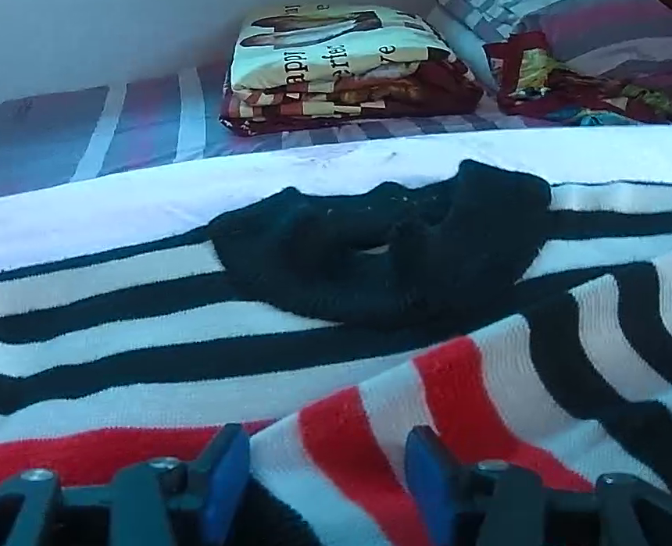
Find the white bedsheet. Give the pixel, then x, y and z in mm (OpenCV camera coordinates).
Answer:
(105, 211), at (-119, -33, 285)

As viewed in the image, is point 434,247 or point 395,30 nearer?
point 434,247

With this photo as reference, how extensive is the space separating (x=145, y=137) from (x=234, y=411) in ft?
3.459

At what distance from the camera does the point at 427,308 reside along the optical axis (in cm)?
20.9

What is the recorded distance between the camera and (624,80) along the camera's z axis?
1.104 m

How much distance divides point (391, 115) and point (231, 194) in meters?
0.851

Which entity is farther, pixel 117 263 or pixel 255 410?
pixel 117 263

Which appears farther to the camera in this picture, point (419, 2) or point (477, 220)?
point (419, 2)

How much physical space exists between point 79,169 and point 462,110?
0.751 m

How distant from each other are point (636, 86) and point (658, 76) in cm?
6.6

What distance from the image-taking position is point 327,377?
7.24 inches

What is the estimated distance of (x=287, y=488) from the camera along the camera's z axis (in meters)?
0.146

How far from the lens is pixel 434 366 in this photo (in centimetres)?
17.0

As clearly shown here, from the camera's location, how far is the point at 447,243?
236mm

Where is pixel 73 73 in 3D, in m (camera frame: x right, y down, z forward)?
(-0.737, -0.575, 1.459)

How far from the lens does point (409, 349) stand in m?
0.193

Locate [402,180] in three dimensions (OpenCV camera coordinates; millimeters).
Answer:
(34, -47, 293)

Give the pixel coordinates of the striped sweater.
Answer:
[419, 337]

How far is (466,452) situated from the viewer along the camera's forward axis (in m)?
0.155
